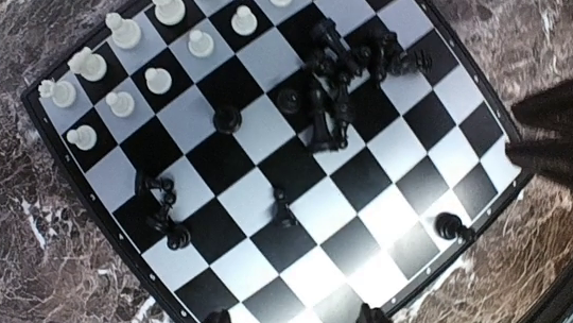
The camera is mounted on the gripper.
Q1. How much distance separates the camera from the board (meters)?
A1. 0.23 metres.

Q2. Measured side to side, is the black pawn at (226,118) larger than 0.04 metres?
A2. No.

